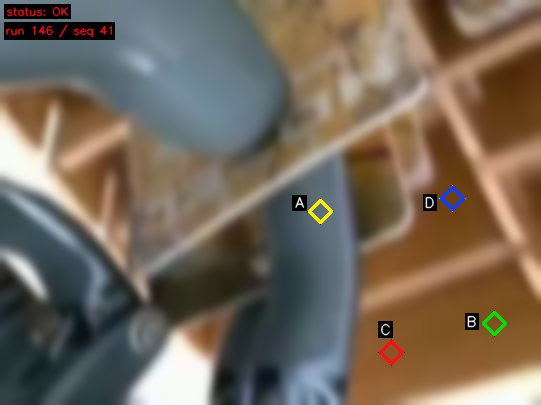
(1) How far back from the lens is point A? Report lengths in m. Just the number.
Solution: 0.133
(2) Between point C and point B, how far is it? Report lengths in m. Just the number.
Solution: 0.032
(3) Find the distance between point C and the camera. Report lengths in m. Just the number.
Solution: 0.237
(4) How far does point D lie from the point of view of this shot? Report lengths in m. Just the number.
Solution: 0.212
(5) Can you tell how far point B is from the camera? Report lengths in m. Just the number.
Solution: 0.223
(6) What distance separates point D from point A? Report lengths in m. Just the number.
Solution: 0.088
